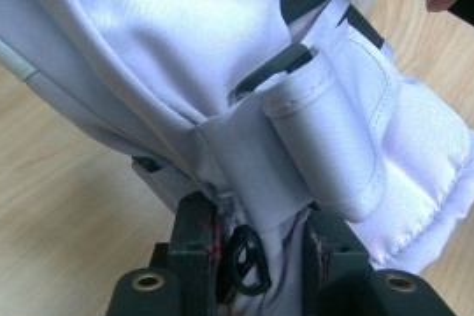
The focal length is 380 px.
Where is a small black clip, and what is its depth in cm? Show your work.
Pixel: (243, 258)
Edges: (231, 237), (245, 293)
Size in pixels = √((245 − 231)² + (293 − 237)²) = 58 px
Physical size ≈ 1.3 cm
Distance = focal length × physical size / size in pixels = 380 × 1.3 / 58 = 8.5 cm
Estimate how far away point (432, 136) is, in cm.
11.5
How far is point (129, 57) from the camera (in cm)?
7.9
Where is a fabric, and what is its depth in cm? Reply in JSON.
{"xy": [343, 139], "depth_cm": 7.1}
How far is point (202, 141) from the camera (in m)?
0.082
